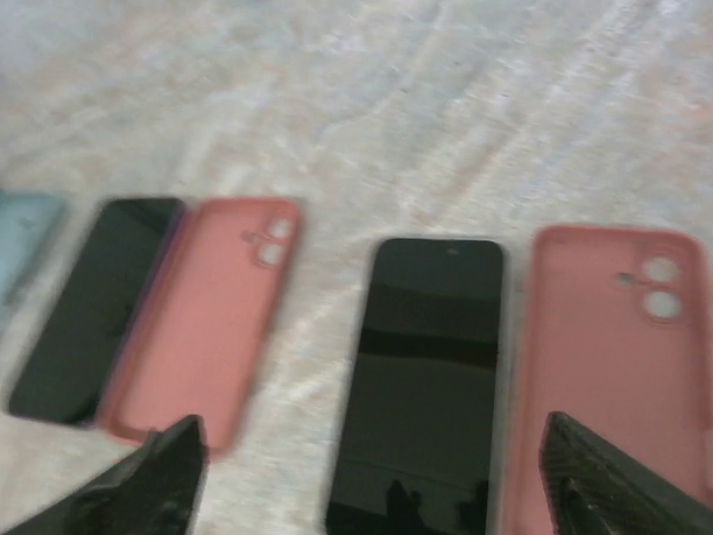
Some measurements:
Estimate the camera's range to the surface at column 227, row 368. In cm, please. Number only.
23.7
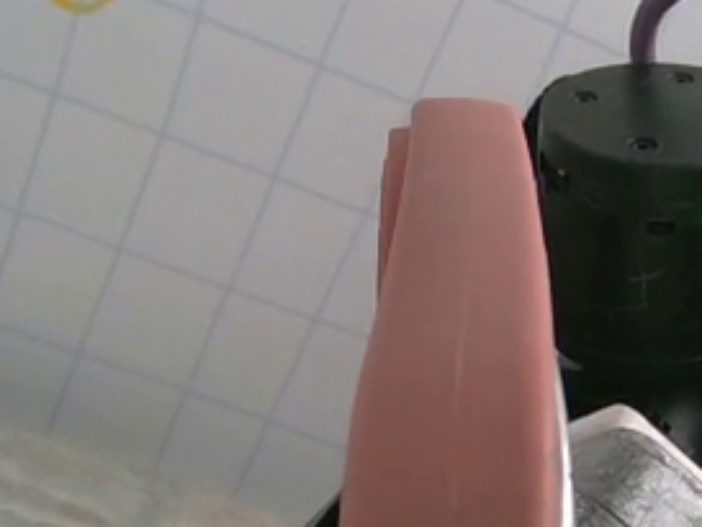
Estimate the camera's range to the surface at column 543, row 32. In cm, please. Number only.
64.4
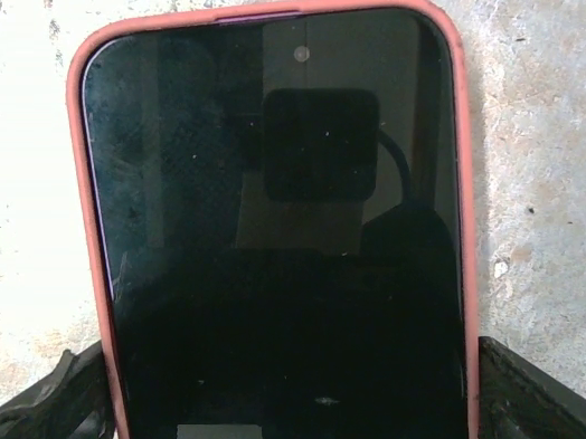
Estimate the camera's range to the surface at column 308, row 168. In cm, please. Number only.
8.7
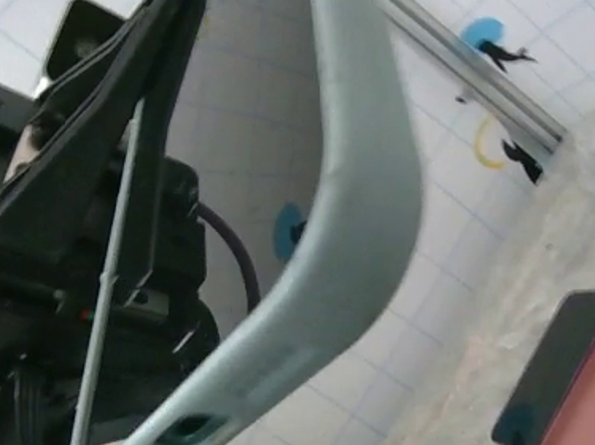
Estimate the camera's range to the surface at column 212, row 345. In cm, please. Number only.
20.1
